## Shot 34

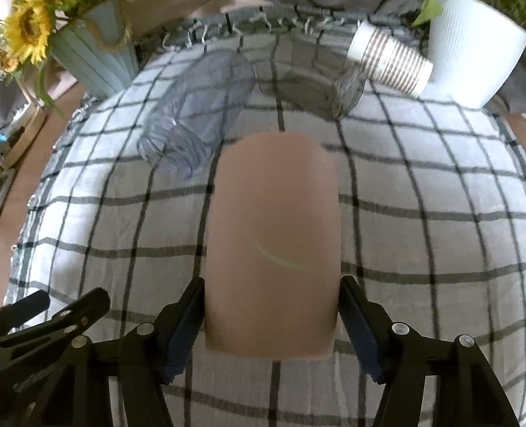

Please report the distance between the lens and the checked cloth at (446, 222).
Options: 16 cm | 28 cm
16 cm
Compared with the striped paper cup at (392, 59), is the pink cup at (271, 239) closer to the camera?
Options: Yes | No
Yes
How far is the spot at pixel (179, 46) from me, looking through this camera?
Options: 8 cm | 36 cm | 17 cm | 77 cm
36 cm
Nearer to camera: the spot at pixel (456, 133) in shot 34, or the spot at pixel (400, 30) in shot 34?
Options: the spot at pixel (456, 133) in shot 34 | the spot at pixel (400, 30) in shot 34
the spot at pixel (456, 133) in shot 34
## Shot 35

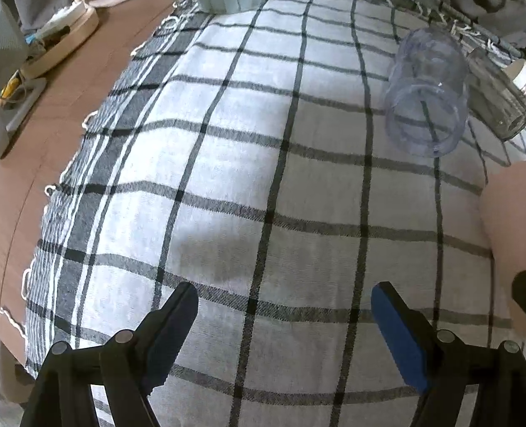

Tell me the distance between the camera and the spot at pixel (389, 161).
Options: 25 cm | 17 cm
17 cm
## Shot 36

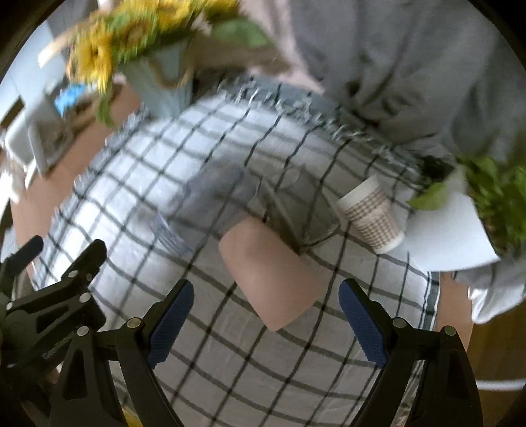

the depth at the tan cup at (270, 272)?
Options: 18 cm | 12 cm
18 cm
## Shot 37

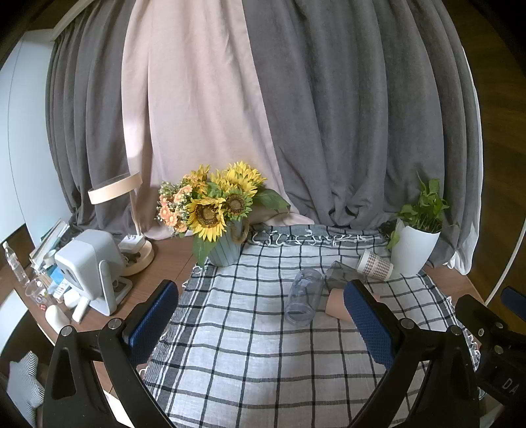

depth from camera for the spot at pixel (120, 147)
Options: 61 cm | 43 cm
61 cm
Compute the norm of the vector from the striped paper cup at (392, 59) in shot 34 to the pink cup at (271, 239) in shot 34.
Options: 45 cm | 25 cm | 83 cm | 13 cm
25 cm
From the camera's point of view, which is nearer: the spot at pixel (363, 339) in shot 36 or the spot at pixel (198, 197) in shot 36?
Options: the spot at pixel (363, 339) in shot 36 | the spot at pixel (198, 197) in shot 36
the spot at pixel (363, 339) in shot 36
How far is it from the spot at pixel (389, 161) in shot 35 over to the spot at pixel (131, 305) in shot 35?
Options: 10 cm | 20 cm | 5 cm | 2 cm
20 cm
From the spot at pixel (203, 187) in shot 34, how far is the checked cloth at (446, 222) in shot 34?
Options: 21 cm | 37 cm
21 cm
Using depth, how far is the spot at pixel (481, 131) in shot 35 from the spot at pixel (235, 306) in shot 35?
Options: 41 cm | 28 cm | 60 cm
28 cm
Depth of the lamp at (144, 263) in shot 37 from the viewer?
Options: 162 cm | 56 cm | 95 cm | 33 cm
56 cm
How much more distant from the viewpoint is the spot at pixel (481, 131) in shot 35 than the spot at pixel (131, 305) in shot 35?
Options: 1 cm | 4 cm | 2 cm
4 cm
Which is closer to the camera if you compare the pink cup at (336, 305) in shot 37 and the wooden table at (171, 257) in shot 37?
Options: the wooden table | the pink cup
the pink cup
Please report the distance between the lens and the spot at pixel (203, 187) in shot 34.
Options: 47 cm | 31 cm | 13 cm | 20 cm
20 cm
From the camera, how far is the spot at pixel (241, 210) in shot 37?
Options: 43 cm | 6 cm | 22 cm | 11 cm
43 cm
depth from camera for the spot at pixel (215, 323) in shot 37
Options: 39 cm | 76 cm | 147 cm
39 cm
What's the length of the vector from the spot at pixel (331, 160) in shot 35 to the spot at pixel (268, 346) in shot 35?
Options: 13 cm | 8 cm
13 cm
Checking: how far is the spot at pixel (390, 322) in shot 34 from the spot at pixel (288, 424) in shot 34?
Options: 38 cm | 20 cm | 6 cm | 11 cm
11 cm
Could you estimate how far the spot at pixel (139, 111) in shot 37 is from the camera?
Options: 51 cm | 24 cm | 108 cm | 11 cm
51 cm
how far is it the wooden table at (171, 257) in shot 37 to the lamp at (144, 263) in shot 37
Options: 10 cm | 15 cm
10 cm
